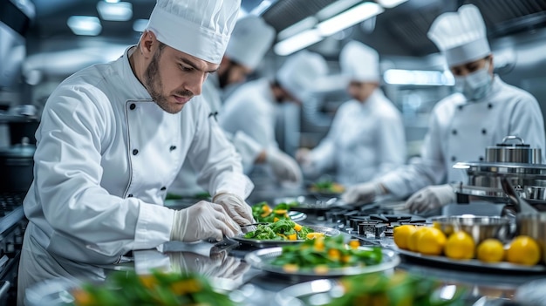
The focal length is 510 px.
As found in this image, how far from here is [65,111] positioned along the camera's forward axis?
68.7 inches

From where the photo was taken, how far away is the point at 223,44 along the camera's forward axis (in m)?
1.99

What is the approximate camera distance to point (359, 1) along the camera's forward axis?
285 cm

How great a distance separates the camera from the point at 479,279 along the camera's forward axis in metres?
1.34

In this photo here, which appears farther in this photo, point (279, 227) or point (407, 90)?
point (407, 90)

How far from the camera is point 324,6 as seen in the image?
10.0ft

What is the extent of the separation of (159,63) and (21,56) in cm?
214

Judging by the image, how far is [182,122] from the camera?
2299 millimetres

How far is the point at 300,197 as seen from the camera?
10.9 ft

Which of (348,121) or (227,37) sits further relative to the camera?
(348,121)

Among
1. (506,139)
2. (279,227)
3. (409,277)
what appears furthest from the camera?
(506,139)

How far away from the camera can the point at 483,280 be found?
1.33m

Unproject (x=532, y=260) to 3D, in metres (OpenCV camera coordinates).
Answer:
(0.69, 0.29, 1.36)

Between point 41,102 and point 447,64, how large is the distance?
9.95 feet

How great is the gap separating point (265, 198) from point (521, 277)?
7.06 ft

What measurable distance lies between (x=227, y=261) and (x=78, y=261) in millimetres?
571

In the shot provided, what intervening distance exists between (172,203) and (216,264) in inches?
57.0

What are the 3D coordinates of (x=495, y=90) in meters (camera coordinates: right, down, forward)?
(1.27, -0.36, 2.91)

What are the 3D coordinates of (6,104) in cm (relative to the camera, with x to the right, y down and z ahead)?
(-160, -29, 306)

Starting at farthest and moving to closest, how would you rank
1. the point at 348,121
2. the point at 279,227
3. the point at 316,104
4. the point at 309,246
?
the point at 316,104, the point at 348,121, the point at 279,227, the point at 309,246

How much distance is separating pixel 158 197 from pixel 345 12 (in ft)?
5.61

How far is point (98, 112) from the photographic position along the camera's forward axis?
186cm

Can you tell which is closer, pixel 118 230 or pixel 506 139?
pixel 118 230
